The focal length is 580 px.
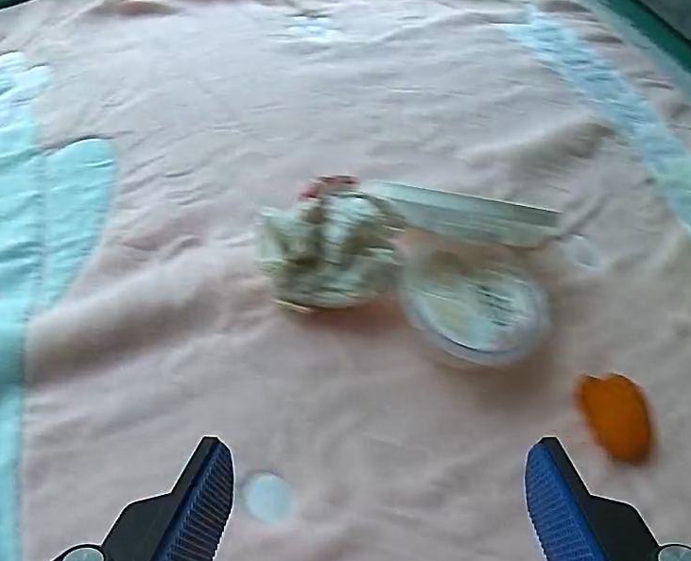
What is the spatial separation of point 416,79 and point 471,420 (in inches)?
10.45

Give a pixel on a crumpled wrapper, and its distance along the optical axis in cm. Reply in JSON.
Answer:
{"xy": [319, 253], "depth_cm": 25.6}

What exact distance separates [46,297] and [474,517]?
0.22 m

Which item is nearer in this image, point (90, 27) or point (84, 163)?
point (84, 163)

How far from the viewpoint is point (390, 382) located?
0.26 m

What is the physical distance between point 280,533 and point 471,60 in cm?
38.7

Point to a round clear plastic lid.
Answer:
[475,302]

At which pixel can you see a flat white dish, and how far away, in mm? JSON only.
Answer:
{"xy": [471, 217], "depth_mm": 251}

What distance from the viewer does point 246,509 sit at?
21.5cm

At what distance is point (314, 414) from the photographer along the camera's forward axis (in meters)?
0.24

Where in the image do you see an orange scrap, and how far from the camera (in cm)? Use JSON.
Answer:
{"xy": [613, 404], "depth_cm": 25.0}

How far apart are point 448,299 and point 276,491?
11.0 centimetres

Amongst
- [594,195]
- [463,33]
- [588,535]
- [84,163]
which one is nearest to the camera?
[588,535]

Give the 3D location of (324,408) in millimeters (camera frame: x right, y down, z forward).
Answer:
(-9, 55, 247)

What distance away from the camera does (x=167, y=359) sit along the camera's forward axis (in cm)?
24.8

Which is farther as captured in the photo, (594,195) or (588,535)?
(594,195)

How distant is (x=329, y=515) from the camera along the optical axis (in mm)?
219

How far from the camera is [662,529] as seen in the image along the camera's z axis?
0.23 m

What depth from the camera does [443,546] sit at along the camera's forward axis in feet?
0.71

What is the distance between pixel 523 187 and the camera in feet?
1.17

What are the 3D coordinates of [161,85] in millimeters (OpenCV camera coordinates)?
(-124, -131, 362)
